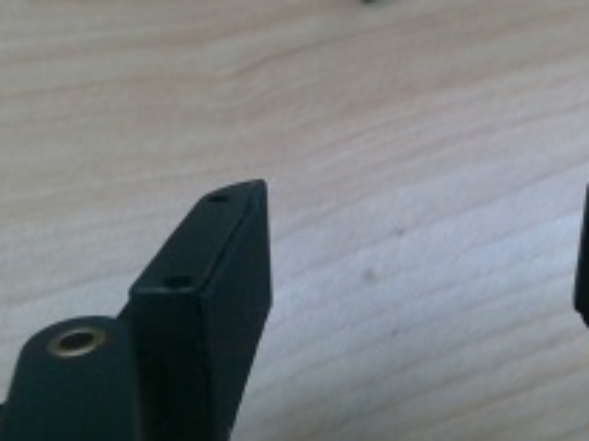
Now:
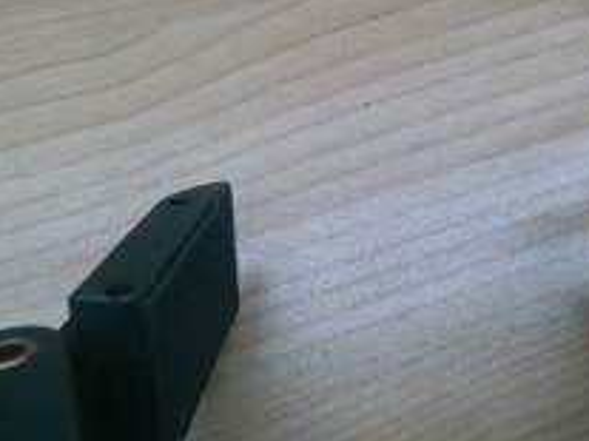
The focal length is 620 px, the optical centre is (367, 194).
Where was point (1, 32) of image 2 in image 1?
[45, 237]
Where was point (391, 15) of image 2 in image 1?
[417, 229]
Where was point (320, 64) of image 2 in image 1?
[349, 283]
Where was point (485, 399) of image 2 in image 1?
out of view
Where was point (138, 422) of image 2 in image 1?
on the gripper
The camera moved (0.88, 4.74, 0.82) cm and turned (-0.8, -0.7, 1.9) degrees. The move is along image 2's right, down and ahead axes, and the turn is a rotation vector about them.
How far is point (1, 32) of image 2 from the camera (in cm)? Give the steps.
In image 1: (45, 237)
Lens distortion: small
With the camera's turn undone = (45, 237) rotated by (0.8, 0.7, -1.9) degrees = (56, 239)
Shift in y = 239 - 32 = 207 px
Pixels from centre = 239 - 194 = 45 px
Depth = (focal length × move down - pixels from centre × move ahead) / shift = (620 × 4.74 - 45 × 0.82) / 207 = (2938.8 - 36.9) / 207 = 2901.9 / 207 = 14.0 cm
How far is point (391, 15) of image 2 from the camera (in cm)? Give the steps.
In image 1: (417, 229)
Lens distortion: small
With the camera's turn undone = (417, 229) rotated by (0.8, 0.7, -1.9) degrees = (426, 219)
Shift in y = 219 - 15 = 204 px
Pixels from centre = 219 - 194 = 25 px
Depth = (focal length × move down - pixels from centre × move ahead) / shift = (620 × 4.74 - 25 × 0.82) / 204 = (2938.8 - 20.5) / 204 = 2918.3 / 204 = 14.3 cm
